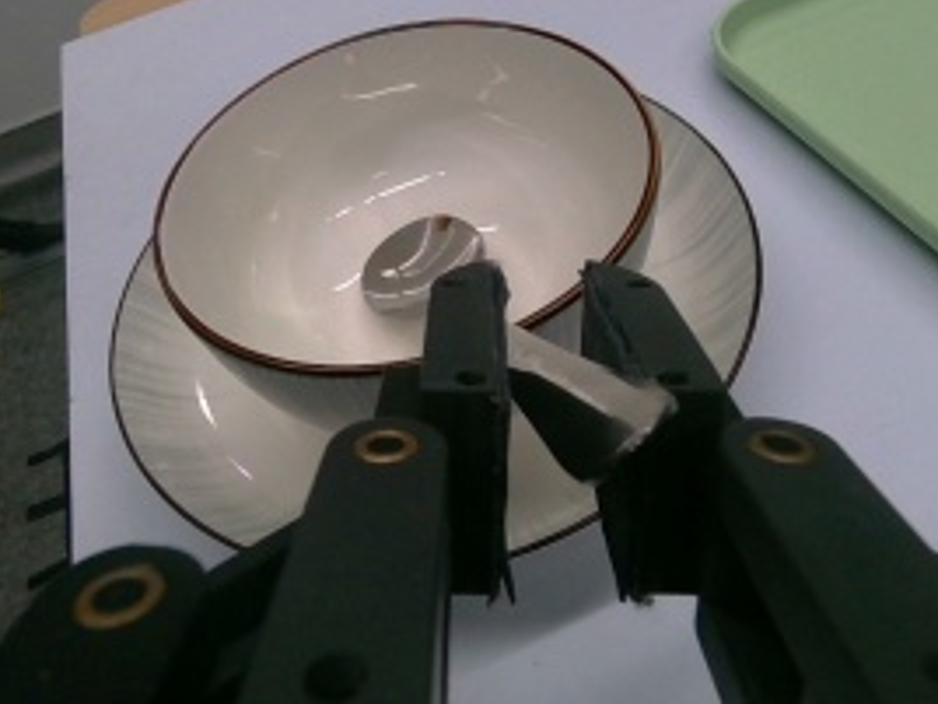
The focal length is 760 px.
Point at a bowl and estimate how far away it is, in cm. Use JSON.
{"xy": [442, 117], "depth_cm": 21.2}
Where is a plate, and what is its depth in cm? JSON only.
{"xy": [229, 450], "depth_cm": 19.7}
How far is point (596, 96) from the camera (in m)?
0.186
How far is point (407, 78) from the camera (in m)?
0.209
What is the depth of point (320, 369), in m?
0.139
